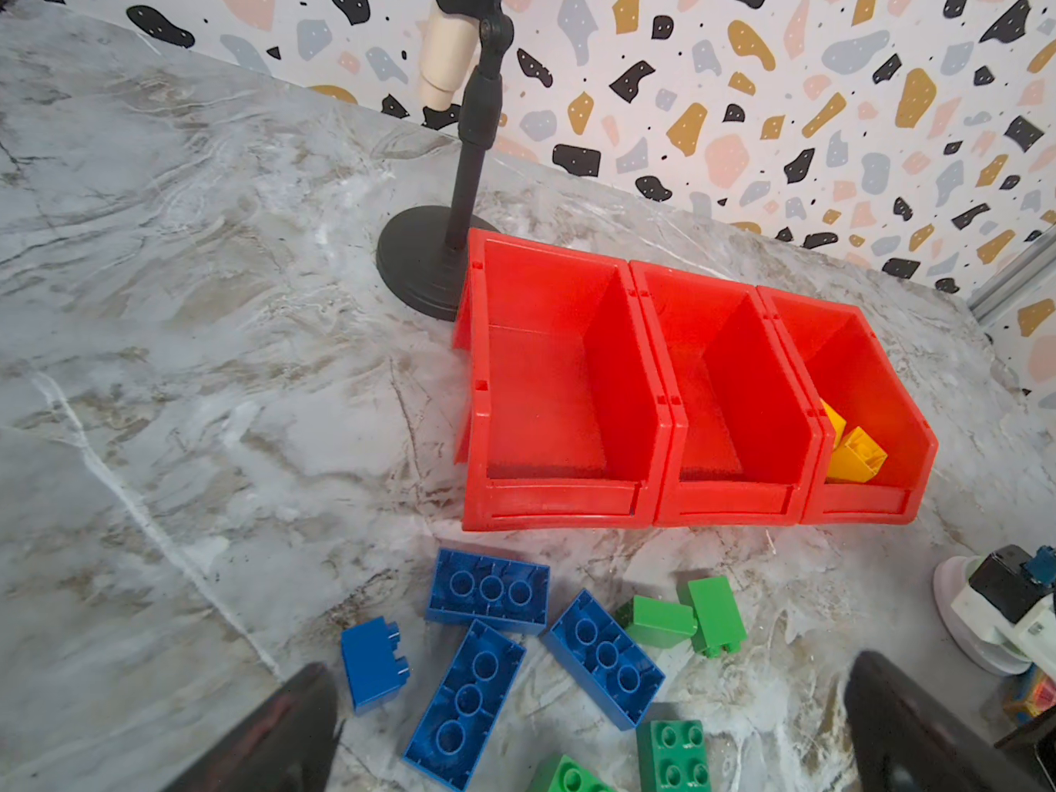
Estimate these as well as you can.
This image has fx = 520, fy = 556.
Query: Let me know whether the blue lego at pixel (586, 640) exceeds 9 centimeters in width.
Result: No
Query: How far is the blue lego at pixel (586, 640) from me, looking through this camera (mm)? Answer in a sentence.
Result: From the lens, the blue lego at pixel (586, 640) is about 292 millimeters away.
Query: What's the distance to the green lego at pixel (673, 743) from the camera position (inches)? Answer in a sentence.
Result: The estimated depth of the green lego at pixel (673, 743) from the camera is 10.6 inches.
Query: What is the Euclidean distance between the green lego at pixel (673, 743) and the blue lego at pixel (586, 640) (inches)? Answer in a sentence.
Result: A straight line from the green lego at pixel (673, 743) to the blue lego at pixel (586, 640) would be 2.6 inches long.
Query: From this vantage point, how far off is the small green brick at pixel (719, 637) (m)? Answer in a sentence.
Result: The camera is separated from the small green brick at pixel (719, 637) by 0.321 meters.
